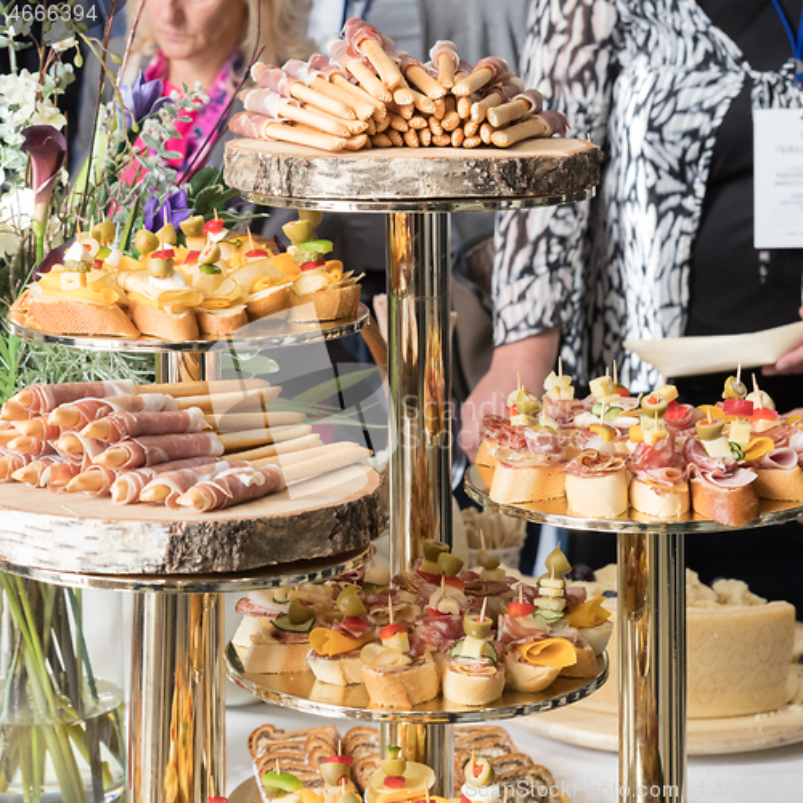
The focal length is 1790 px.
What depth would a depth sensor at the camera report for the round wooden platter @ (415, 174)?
5.2 ft
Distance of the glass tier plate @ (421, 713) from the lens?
5.1 ft
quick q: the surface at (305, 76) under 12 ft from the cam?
yes
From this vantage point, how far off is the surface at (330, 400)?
5.5 ft
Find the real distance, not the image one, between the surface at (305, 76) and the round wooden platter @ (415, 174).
0.7 ft
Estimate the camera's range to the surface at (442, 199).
5.2 ft
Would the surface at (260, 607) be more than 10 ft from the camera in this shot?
no
